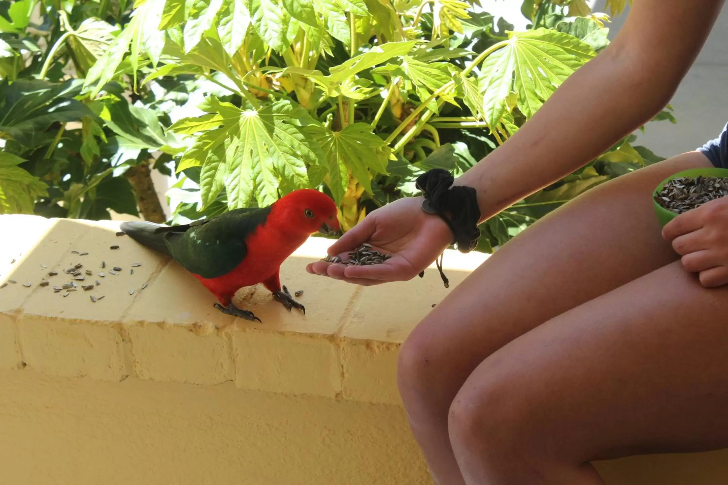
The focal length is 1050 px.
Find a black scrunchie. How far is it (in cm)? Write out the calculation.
Location: (452, 206)
Endpoints: (428, 171), (477, 244)
Size in pixels = sqrt((477 - 428)^2 + (244 - 171)^2) = 88 px
True size ≈ 9.7 cm
Distance = focal length * true size / size in pixels = 1050 * 9.7 / 88 = 115.7 cm
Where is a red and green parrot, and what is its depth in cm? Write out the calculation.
Location: (243, 245)
Endpoints: (134, 238), (337, 228)
Size in pixels = sqrt((337 - 134)^2 + (238 - 228)^2) = 203 px
True size ≈ 23.9 cm
Distance = focal length * true size / size in pixels = 1050 * 23.9 / 203 = 123.6 cm
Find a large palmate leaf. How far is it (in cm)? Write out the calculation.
Location: (250, 151)
Endpoints: (186, 151), (320, 153)
Size in pixels = sqrt((320 - 186)^2 + (153 - 151)^2) = 134 px
True size ≈ 18.1 cm
Distance = focal length * true size / size in pixels = 1050 * 18.1 / 134 = 141.8 cm
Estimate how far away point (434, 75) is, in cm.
145.6
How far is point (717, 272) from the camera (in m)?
0.92
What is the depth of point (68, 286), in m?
1.36
